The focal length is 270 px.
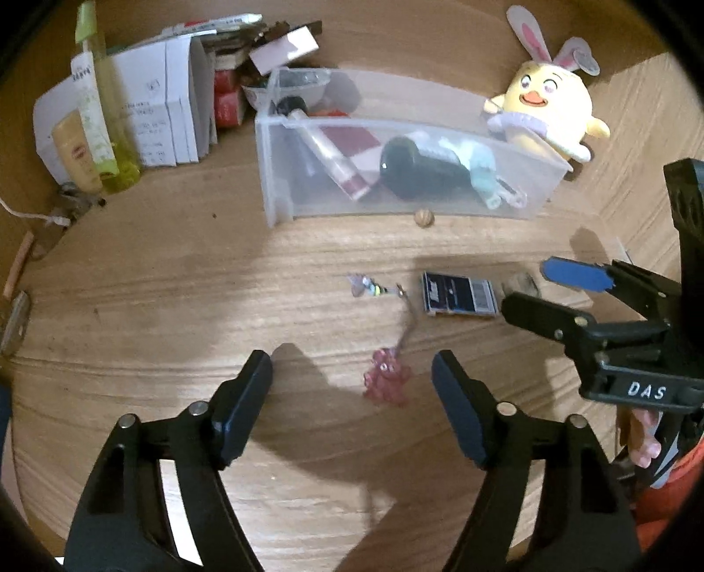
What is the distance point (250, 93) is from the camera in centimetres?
23.3

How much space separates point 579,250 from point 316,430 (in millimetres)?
307

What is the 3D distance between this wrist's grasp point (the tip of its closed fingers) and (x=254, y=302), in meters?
0.06

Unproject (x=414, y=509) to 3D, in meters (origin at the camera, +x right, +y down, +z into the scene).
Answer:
(0.029, 0.105, 0.090)

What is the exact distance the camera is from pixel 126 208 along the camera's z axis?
0.18m

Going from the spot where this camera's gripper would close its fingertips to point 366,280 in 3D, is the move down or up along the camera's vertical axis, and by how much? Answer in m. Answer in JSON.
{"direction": "up", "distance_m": 0.037}

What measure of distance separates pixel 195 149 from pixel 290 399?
23.6cm

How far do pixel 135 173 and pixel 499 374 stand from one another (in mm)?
356

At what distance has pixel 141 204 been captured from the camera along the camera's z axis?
0.591 ft

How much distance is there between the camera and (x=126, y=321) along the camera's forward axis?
0.12 m

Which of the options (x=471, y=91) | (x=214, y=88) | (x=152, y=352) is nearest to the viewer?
(x=152, y=352)

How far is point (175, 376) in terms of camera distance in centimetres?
11.3

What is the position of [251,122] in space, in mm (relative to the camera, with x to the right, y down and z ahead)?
(-126, -203, 278)

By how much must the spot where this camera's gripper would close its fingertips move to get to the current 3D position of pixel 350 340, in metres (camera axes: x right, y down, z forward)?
(0.000, -0.006, 0.008)

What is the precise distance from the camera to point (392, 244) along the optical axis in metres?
0.18

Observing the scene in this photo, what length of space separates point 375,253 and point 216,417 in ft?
0.45

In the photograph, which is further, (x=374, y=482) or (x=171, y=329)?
(x=171, y=329)

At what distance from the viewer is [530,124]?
254mm

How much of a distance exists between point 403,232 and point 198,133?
21.3 cm

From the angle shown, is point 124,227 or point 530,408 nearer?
point 530,408

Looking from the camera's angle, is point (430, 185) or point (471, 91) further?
point (471, 91)

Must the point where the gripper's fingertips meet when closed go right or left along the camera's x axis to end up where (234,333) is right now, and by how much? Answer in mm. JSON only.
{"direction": "left", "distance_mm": 62}

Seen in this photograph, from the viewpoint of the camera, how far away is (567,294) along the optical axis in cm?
17.8

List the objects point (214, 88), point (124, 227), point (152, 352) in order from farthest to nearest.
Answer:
point (214, 88)
point (124, 227)
point (152, 352)

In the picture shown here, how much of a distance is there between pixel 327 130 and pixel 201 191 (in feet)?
0.43

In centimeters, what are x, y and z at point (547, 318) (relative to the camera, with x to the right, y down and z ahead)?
(9.6, 1.7, 10.7)

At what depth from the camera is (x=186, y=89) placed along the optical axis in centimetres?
15.0
